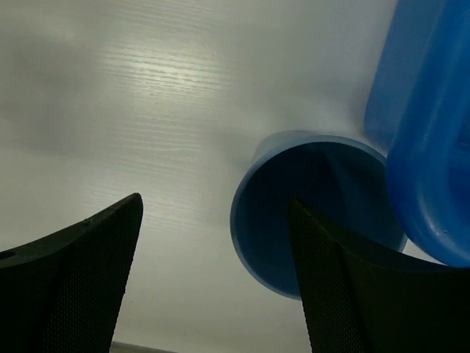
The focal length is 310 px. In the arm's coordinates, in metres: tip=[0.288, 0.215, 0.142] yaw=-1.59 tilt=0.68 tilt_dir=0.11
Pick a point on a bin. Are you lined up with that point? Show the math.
Bin: at (431, 133)
Going straight down, the gripper lands at: (234, 155)
Error right in the picture: about 0.087 m
Error up in the picture: about 0.036 m
Picture right, in the arm's axes = (cos(yaw), sin(yaw)) = (cos(-1.59), sin(-1.59)) = (-0.019, -1.000)
Picture up, in the arm's axes = (-sin(yaw), cos(yaw)) = (1.000, -0.019)
Move = error right * picture right + error up * picture up = 0.087 * (-0.019, -1.000) + 0.036 * (1.000, -0.019) = (0.034, -0.088) m
New position = tip + move = (0.288, 0.215) + (0.034, -0.088) = (0.322, 0.127) m
Length of the move = sqrt(0.034^2 + (-0.088)^2) = 0.094 m
Lined up (within 0.02 m)? 0.094 >= 0.02, so no
